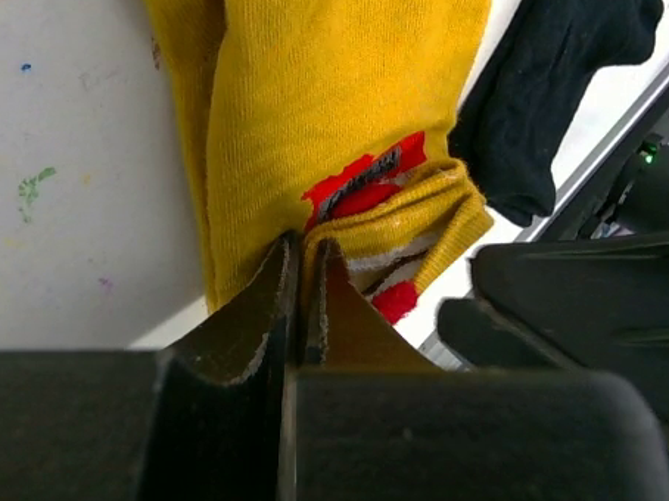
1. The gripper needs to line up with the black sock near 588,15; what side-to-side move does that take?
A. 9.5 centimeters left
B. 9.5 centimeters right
B. 9.5 centimeters right
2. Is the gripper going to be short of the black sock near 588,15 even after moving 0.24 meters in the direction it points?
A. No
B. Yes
A. No
